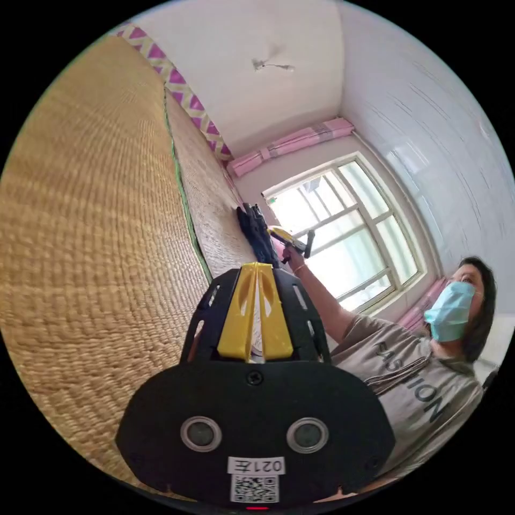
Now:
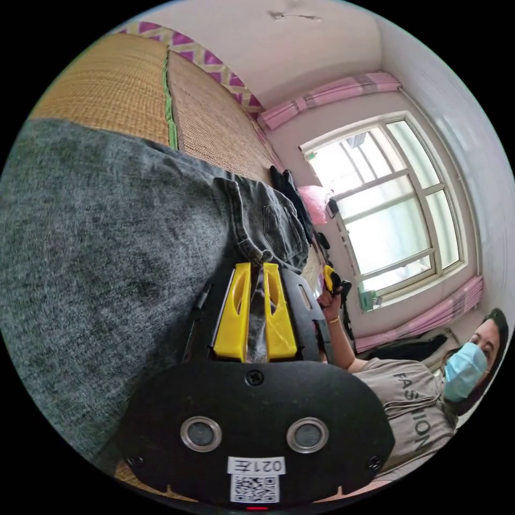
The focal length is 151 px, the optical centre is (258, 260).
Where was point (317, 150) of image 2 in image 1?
[277, 195]
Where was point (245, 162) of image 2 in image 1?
[219, 201]
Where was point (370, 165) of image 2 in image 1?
[324, 205]
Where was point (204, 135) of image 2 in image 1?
[191, 176]
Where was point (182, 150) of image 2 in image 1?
[183, 183]
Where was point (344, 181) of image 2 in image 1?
[302, 221]
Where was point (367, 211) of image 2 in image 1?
[324, 245]
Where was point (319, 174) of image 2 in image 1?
[279, 217]
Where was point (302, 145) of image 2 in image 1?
[264, 191]
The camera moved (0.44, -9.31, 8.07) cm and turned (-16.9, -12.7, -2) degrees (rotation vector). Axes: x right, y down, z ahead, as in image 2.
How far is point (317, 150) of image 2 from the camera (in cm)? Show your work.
In image 1: (277, 195)
Lens distortion: too large to triangulate
Depth by eye ≈ 133.5 cm
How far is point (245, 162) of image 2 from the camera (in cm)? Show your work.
In image 1: (219, 201)
Lens distortion: too large to triangulate
Depth by eye ≈ 39.2 cm
